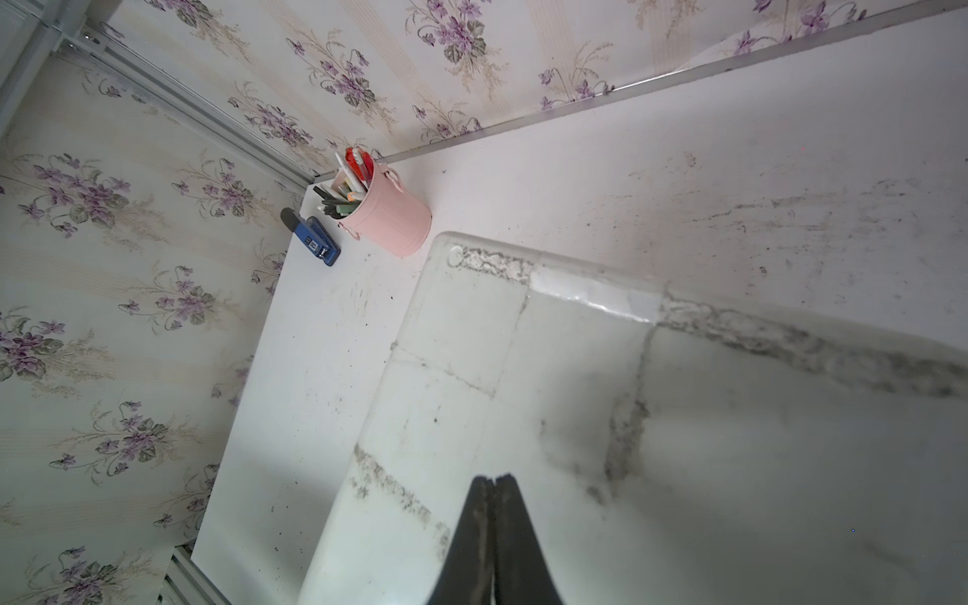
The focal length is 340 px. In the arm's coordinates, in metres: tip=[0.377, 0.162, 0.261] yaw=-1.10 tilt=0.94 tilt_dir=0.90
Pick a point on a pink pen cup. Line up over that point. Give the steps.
Pink pen cup: pixel (387, 214)
Going straight down, the gripper lands at: (524, 485)
Gap right in the picture ≈ -0.263 m
Gap up in the picture ≈ 0.276 m
Picture right, in the arm's axes = (cos(yaw), sin(yaw)) = (cos(-1.10), sin(-1.10)) = (0.454, -0.891)
Picture up, in the arm's axes = (-sin(yaw), cos(yaw)) = (0.891, 0.454)
Move = gap right · picture right + gap up · picture up = -0.263 · (0.454, -0.891) + 0.276 · (0.891, 0.454) = (0.127, 0.360) m
New position = tip + move = (0.377, 0.162) + (0.127, 0.360) = (0.504, 0.522) m
Distance to move = √(0.127² + 0.360²) = 0.382 m
Lined up to begin with (within 0.02 m)? 0.382 ≥ 0.02, so no
